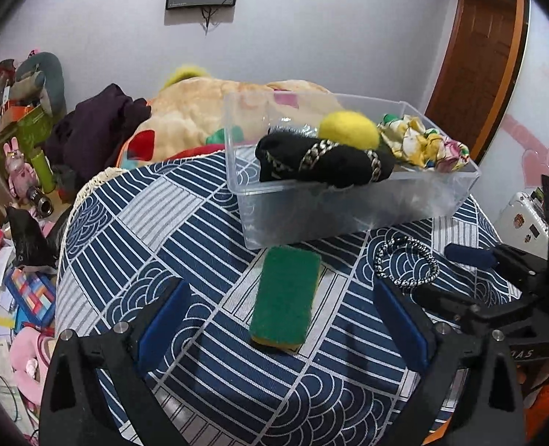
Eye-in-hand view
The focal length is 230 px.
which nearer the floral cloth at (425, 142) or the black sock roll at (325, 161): black sock roll
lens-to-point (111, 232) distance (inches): 7.1
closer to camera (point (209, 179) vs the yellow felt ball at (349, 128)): yellow felt ball at (349, 128)
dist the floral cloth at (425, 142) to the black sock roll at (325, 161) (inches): 4.2
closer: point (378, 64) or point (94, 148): point (94, 148)
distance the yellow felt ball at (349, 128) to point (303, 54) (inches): 59.2
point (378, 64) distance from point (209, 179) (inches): 73.6
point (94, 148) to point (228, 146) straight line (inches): 19.5
